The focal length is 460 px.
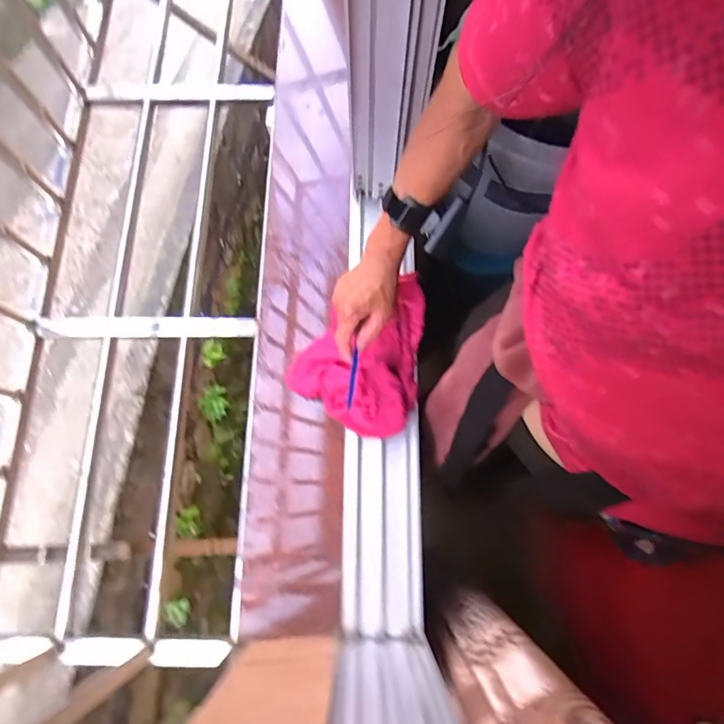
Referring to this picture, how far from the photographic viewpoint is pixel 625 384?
256 millimetres

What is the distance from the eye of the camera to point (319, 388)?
0.653m

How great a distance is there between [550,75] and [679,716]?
0.939 meters

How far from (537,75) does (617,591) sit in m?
0.970

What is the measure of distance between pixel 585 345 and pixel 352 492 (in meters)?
0.422

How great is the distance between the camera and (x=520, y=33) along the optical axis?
0.238 meters

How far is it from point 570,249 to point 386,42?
0.351 meters

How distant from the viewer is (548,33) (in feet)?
0.732

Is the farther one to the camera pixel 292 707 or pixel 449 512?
pixel 449 512

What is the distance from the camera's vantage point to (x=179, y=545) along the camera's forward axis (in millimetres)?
837

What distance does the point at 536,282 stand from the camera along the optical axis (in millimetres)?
342

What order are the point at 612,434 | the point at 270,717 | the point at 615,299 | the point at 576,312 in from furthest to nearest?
the point at 270,717, the point at 612,434, the point at 576,312, the point at 615,299

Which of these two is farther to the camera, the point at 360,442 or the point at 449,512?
the point at 449,512

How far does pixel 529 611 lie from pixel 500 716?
0.585 meters

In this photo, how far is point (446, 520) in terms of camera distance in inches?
41.92

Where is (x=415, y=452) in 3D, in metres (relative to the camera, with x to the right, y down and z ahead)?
(0.073, 0.122, 0.623)

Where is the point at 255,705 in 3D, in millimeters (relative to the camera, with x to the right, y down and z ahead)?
(-97, 312, 421)

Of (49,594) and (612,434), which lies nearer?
(612,434)

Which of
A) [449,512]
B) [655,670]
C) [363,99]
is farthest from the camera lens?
[449,512]

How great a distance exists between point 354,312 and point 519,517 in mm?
740

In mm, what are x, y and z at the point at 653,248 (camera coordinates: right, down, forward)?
(129, -50, 205)

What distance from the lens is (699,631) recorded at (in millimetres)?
796

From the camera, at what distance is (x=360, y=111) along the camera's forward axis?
22.96 inches
